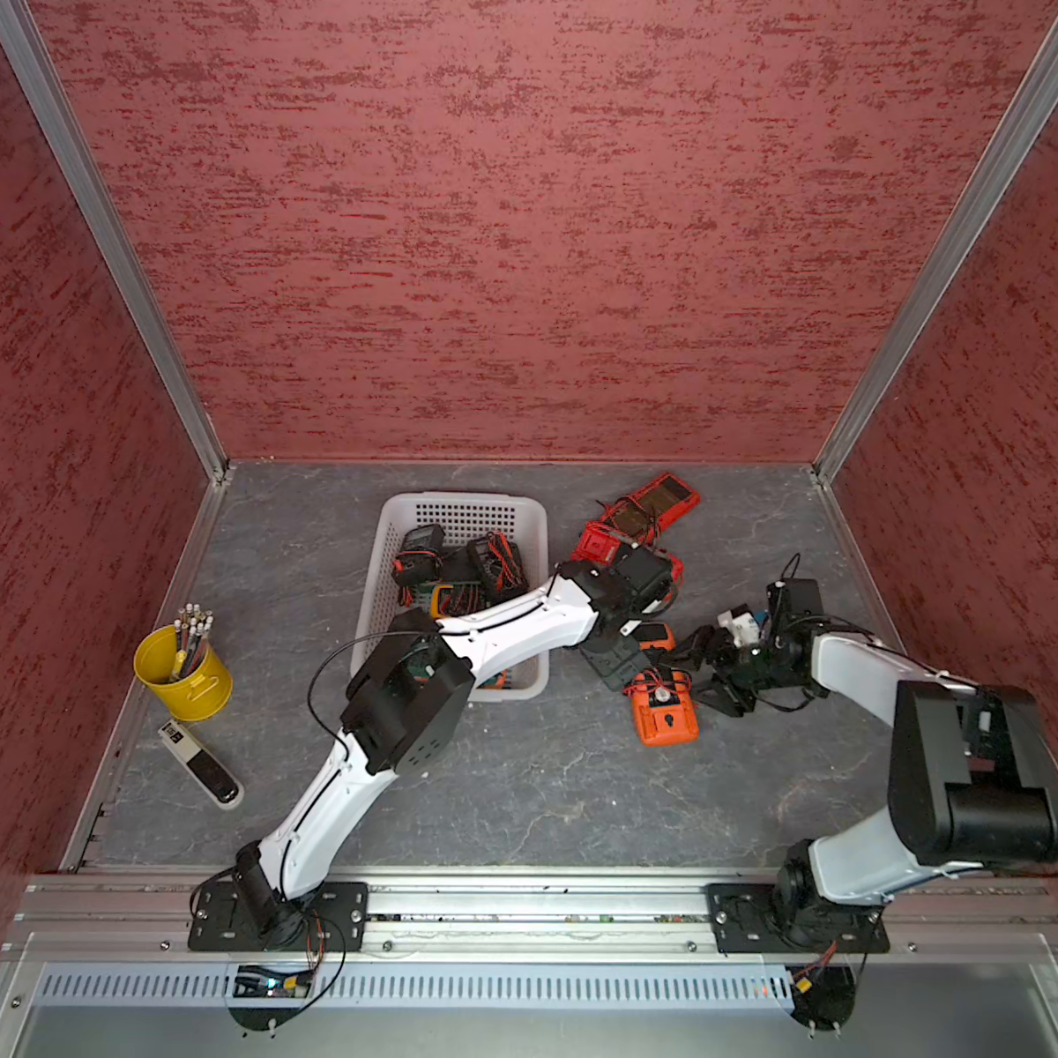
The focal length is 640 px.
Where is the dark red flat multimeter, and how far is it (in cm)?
(653, 506), 112.8 cm
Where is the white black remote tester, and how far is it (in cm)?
(189, 754), 83.1 cm
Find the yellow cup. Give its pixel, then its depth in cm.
(200, 695), 85.8 cm
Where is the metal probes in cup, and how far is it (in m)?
(193, 623), 0.809 m
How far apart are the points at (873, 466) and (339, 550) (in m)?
0.95
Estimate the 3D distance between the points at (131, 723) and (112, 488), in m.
0.35
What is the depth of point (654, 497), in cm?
113.3
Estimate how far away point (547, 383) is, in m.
1.12
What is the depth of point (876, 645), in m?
0.63
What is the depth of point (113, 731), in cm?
94.9
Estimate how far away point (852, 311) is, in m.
1.02
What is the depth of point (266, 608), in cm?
102.5
